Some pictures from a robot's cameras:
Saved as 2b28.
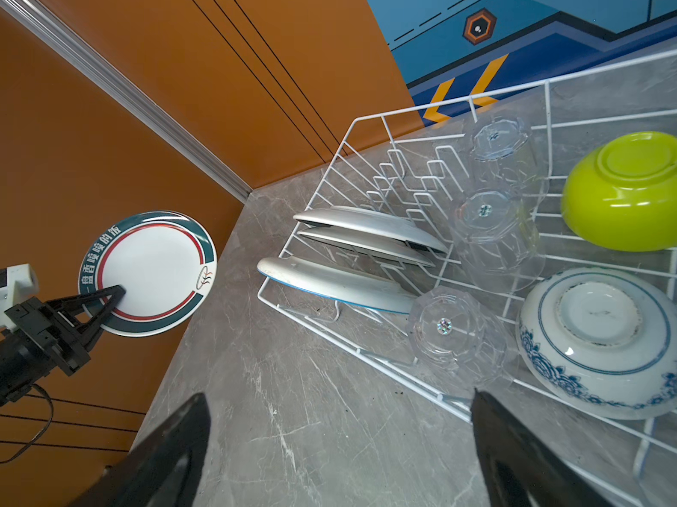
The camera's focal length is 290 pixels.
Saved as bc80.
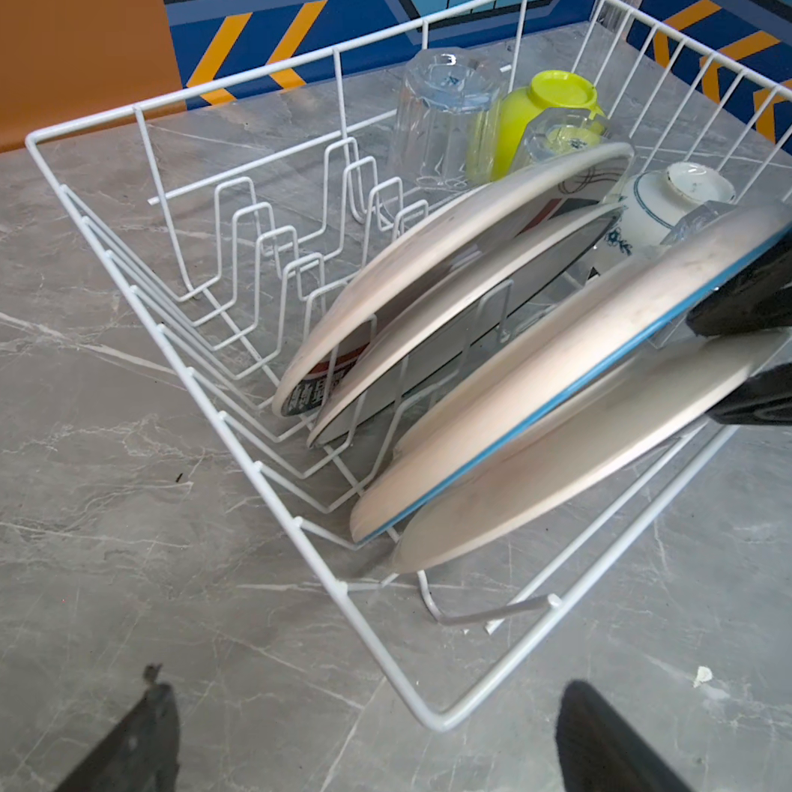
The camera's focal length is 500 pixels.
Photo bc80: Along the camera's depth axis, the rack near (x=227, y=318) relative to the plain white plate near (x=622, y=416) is farther.
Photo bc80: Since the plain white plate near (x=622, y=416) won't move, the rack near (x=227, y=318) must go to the right in the image to meet it.
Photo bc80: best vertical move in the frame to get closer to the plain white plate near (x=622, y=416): up
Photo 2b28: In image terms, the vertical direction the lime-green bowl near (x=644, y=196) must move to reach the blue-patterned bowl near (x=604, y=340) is down.
